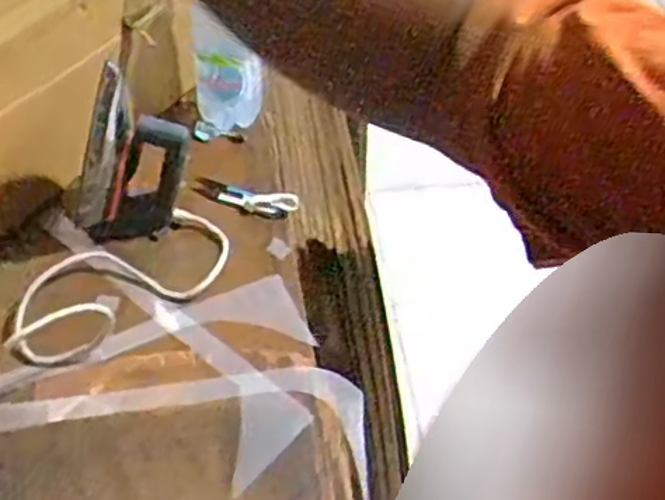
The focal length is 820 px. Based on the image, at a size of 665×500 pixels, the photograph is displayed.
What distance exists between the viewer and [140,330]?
0.876m

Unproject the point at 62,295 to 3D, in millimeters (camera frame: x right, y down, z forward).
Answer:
(-293, 49, 892)

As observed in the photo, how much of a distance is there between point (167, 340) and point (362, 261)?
0.267 meters

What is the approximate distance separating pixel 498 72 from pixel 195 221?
2.216 feet

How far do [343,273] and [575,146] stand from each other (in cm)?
68.3

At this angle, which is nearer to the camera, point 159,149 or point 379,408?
point 159,149

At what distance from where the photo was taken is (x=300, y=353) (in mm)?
861

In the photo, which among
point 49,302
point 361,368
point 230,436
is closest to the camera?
point 230,436

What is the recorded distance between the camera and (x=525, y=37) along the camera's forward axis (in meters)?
0.342

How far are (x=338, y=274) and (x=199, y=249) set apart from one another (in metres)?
0.171

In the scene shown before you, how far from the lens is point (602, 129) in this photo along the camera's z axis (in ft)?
1.043

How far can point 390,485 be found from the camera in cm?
109.2

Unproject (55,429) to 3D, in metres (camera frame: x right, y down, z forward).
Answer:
(-0.270, 0.174, 0.801)

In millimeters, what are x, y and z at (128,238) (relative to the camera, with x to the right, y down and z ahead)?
(-241, -14, 969)

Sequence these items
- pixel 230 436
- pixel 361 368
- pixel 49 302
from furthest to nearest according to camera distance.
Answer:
pixel 361 368 > pixel 49 302 > pixel 230 436

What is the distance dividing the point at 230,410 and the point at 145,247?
24.6 cm

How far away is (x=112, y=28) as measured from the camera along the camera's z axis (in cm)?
100.5

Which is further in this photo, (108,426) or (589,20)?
(108,426)

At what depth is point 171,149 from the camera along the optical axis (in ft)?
3.043

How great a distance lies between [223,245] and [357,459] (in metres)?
0.304

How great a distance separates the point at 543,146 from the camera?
0.337 m

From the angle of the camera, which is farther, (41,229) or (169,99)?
(169,99)

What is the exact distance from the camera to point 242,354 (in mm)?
853
